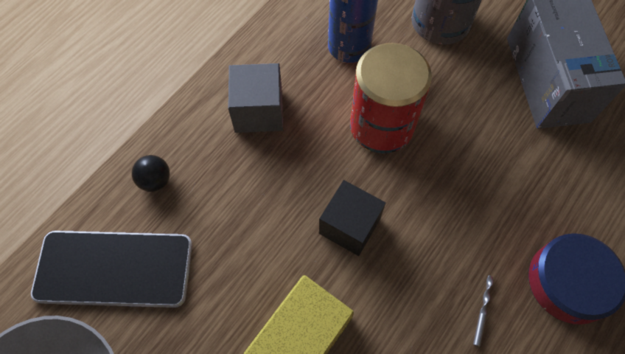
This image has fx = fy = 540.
The range from the camera to the cube seen at (255,97) is 58.1 cm.
From where the picture was taken, the phone seen at (113,269) is about 55.4 cm away.
Depth comparison of the point at (211,78) and the can seen at (577,279): the farther is the point at (211,78).
Measured in 3D, the distance from the phone seen at (113,269) to the cube seen at (255,97) is 23.0 cm.
Relative to the camera, the point at (390,105) sits at a depth of 51.8 cm.
